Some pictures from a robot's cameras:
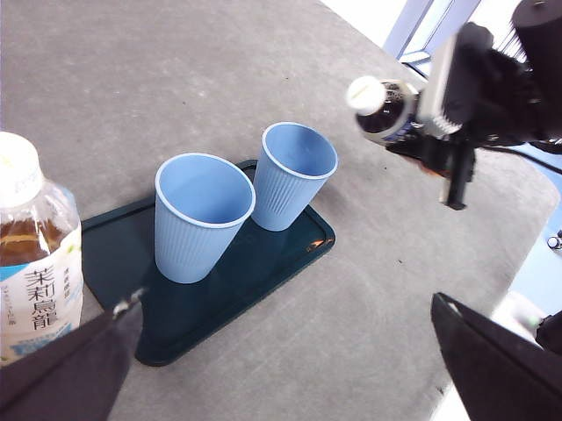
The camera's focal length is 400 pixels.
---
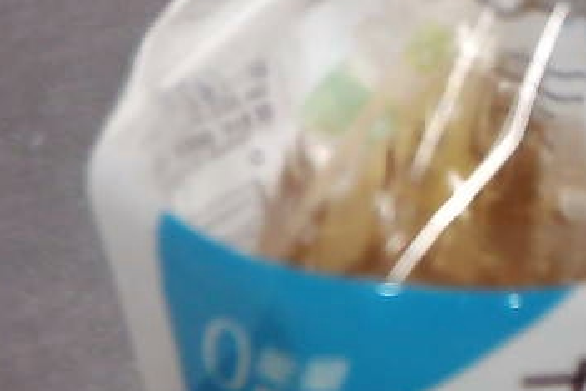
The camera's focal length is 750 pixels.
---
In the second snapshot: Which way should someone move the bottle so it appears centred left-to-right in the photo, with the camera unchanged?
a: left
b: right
a
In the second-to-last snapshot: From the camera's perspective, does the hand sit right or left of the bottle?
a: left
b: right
a
